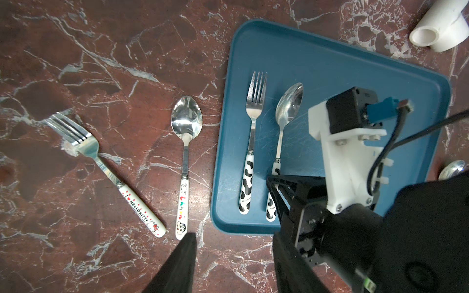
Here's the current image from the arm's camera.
In order to align with the blue tray at x=355, y=76, should the arm translate left or right? -> right
How much should the hand move in the plane normal to the approach direction to point right at the matching fork at x=253, y=116 in m? Number only. Use signs: + is right and down. -> [0.027, -0.021]
fingers to the cartoon-handled spoon at x=186, y=142 how far
In m, please. Number only. -> 0.145
Do you need to move left to be aligned with the Hello Kitty fork at x=101, y=162? Return a boolean. -> True
How far is it, along the gripper's heading, from the fingertips to the blue tray at x=355, y=76 in m? Number only. -> 0.198
